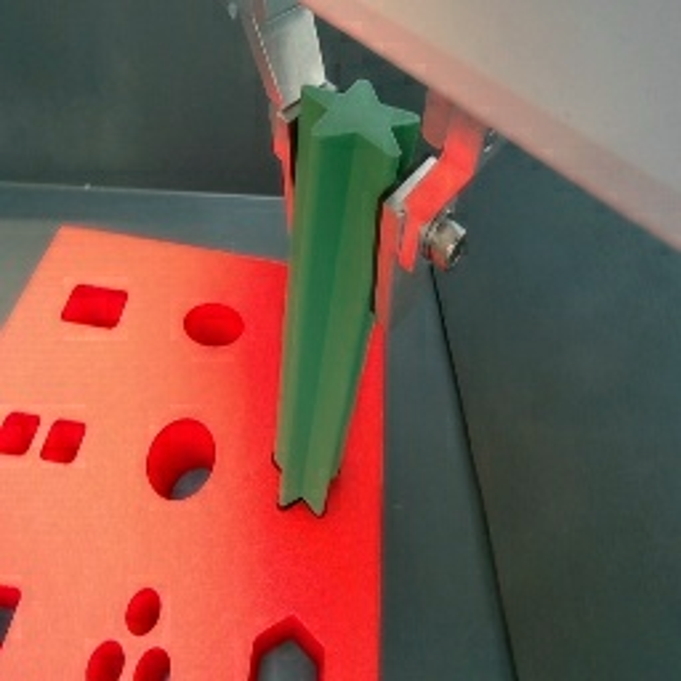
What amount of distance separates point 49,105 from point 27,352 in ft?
0.648

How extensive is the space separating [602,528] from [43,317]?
1.099 feet

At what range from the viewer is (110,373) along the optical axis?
23.9 centimetres

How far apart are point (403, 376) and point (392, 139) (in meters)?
0.218

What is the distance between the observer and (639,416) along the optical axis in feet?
0.741

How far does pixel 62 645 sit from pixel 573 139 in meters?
0.227

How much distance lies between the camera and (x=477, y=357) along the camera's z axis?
310 millimetres

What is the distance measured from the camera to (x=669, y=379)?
22.2 cm

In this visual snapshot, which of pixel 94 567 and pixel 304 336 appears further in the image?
pixel 94 567

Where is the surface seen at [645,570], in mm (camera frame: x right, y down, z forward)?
(155, 86, 204)

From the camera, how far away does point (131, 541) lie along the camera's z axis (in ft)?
0.653

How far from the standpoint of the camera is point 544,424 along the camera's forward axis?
26.1 cm

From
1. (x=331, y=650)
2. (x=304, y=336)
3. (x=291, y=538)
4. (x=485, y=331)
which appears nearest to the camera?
(x=304, y=336)

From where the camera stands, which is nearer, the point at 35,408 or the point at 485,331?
the point at 35,408

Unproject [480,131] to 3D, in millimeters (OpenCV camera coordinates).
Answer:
(33, -35, 91)

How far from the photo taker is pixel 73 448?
0.756 ft

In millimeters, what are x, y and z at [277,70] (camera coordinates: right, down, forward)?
(-16, -61, 124)

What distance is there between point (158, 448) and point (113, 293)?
9.2 cm

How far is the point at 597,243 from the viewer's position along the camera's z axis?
0.891 feet

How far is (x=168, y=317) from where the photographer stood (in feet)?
0.857

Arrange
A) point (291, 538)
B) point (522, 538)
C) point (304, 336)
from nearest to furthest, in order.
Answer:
point (304, 336) < point (291, 538) < point (522, 538)

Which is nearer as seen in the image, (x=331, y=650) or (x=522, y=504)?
(x=331, y=650)

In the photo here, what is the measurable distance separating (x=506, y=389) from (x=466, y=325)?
55 millimetres
